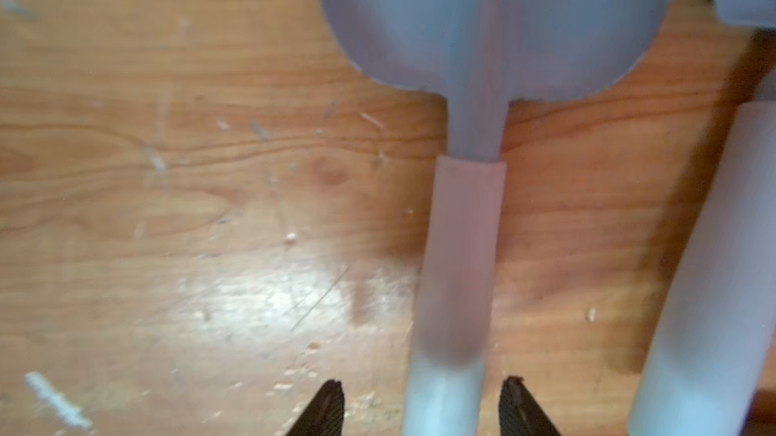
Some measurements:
lateral offset of the handle at <723, 305> from the gripper fingers? Reply in plain English.
It's 0.082 m right.

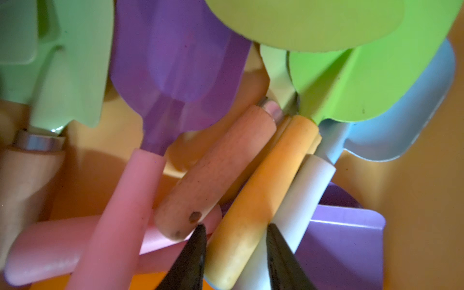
lateral offset of the shovel at <179, 56> from the gripper fingers? Reply in plain English.
It's 0.029 m left.

